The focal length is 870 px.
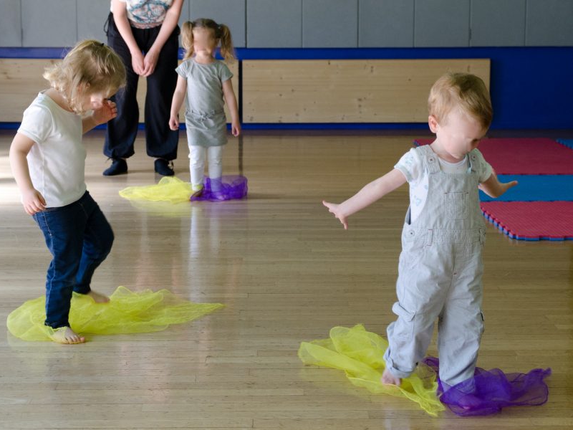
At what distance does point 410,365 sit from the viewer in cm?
235

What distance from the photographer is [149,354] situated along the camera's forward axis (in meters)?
2.66

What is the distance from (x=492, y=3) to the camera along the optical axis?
8.94 metres

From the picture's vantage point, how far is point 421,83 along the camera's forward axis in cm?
904

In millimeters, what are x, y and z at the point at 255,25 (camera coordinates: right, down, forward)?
(-323, -1961, 8983)

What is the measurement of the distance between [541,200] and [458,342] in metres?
3.00

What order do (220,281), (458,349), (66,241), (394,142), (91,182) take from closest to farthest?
(458,349) < (66,241) < (220,281) < (91,182) < (394,142)

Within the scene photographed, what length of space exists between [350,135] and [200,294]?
5549 mm

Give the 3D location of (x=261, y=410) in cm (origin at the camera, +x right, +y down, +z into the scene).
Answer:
(-7, 51, 228)

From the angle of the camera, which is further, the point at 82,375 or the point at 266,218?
the point at 266,218

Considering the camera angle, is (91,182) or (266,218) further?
(91,182)

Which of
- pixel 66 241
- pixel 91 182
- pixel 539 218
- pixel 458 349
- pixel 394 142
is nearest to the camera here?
pixel 458 349

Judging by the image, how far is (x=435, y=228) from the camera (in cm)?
224

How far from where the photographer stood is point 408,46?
904cm

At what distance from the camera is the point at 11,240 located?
13.5 feet

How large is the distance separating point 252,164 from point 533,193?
2188 mm

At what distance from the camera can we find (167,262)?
12.2ft

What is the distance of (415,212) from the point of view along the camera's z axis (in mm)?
2271

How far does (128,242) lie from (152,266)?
1.55 feet

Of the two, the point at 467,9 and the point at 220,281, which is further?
the point at 467,9

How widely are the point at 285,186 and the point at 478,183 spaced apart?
331 centimetres

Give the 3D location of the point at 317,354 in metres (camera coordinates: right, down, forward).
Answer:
(0.09, 0.42, 2.59)

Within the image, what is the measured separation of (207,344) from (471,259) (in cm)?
93
